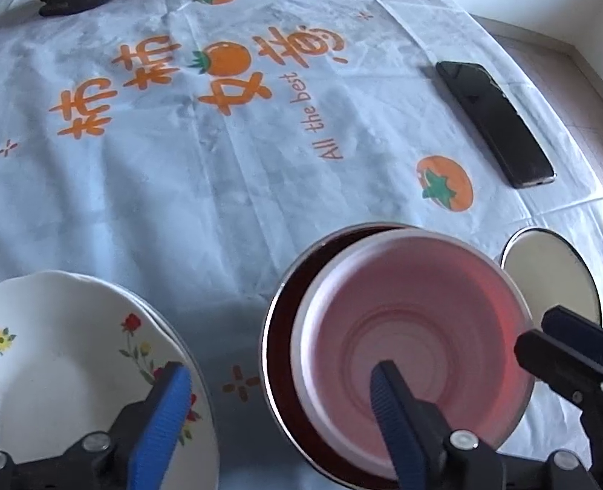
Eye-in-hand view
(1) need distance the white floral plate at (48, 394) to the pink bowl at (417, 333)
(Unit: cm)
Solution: approx 20.3 cm
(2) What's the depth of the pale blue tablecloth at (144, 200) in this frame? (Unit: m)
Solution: Around 0.233 m.
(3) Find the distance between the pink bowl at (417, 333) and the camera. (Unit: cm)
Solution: Roughly 17.7 cm.
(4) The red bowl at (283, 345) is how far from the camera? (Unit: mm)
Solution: 150 mm, roughly.
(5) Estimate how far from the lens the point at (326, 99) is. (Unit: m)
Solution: The depth is 0.299 m.
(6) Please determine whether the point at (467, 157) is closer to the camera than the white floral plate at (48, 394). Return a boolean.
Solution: False
